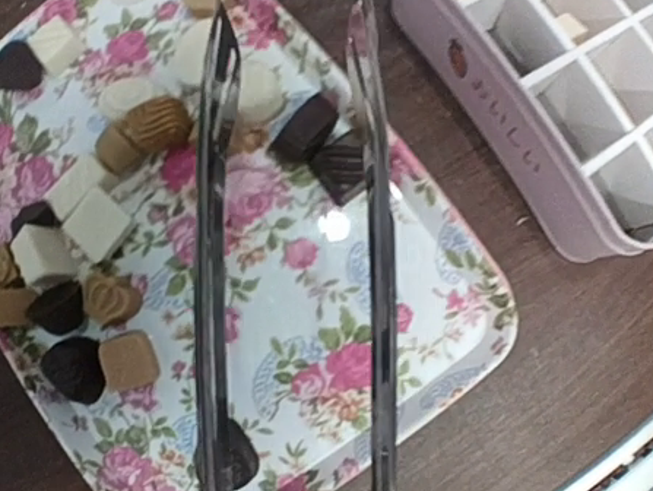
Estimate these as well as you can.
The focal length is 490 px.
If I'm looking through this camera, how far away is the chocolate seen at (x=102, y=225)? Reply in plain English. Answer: Looking through the camera, the chocolate seen at (x=102, y=225) is about 8.2 inches away.
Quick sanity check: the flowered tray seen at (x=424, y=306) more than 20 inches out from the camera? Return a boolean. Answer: False
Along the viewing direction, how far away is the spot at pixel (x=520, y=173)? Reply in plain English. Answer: The spot at pixel (x=520, y=173) sits 9.0 inches from the camera.
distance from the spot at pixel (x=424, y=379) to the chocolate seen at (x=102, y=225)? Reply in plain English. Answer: The real-world distance between the spot at pixel (x=424, y=379) and the chocolate seen at (x=102, y=225) is approximately 6.5 inches.
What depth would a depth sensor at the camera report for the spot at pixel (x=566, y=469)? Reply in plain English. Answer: The camera is separated from the spot at pixel (x=566, y=469) by 8.8 inches.
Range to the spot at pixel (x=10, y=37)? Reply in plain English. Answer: In camera coordinates, the spot at pixel (x=10, y=37) has a depth of 8.9 inches.
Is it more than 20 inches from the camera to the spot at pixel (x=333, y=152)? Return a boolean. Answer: False
